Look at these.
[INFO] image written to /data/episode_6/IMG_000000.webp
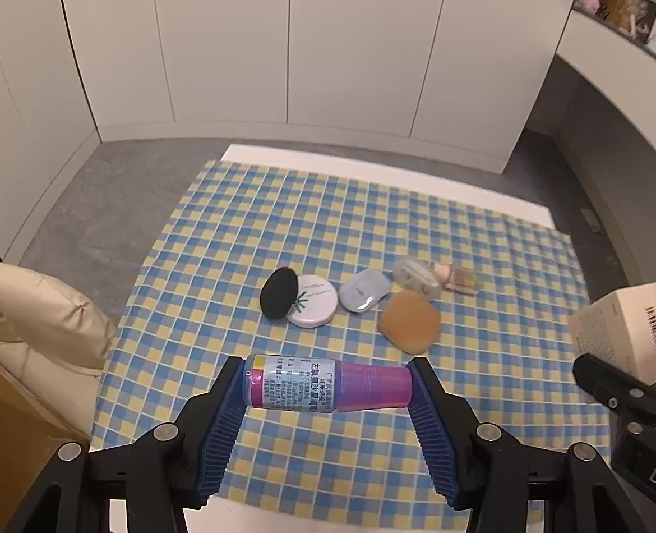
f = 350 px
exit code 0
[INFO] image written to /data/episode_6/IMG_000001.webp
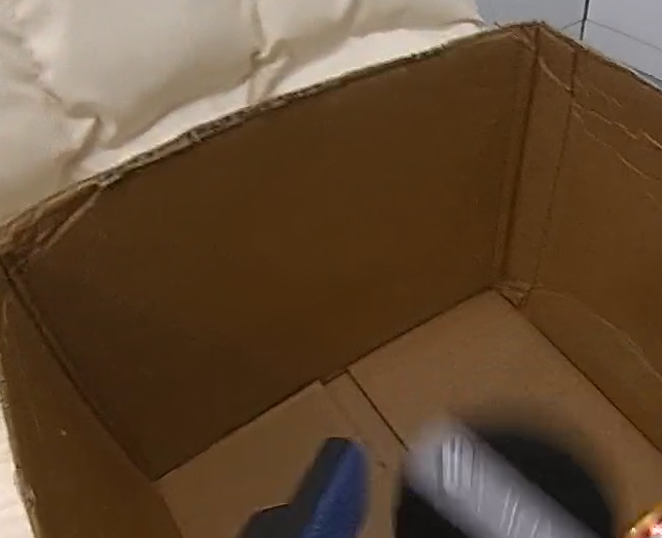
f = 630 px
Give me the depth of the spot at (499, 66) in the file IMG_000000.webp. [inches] 40.4
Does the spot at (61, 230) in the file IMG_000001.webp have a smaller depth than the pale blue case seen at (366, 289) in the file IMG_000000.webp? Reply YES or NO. YES
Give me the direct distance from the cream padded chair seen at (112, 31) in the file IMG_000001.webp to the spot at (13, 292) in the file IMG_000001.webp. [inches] 8.2
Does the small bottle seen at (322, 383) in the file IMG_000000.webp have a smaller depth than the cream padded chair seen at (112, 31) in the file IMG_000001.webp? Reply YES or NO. YES
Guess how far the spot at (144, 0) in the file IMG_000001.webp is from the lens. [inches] 15.3
